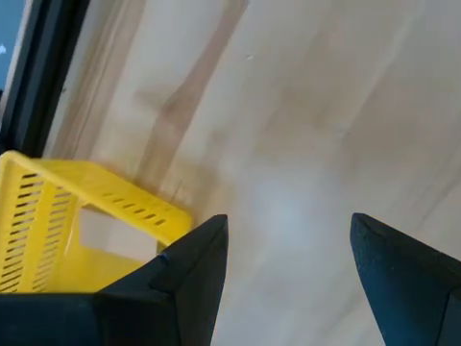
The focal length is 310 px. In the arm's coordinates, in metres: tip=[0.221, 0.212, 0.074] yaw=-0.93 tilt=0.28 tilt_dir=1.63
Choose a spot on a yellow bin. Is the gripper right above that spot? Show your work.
Yellow bin: pixel (36, 259)
Going straight down, the gripper lands at: (315, 179)
Gap right in the image ~ -0.202 m
Gap up in the image ~ -0.064 m
Image right, in the arm's axes = (cos(yaw), sin(yaw)) = (cos(-0.93), sin(-0.93)) = (0.598, -0.802)
Image up, in the arm's axes = (-sin(yaw), cos(yaw)) = (0.802, 0.598)
Move = gap right * image right + gap up * image up = -0.202 * (0.598, -0.802) + (-0.064) * (0.802, 0.598) = (-0.172, 0.124) m
Goal = tip + move = (0.221, 0.212) + (-0.172, 0.124) = (0.049, 0.336) m
Distance to move = sqrt((-0.172)**2 + 0.124**2) = 0.212 m
Lined up (within 0.02 m)? 0.212 >= 0.02, so no
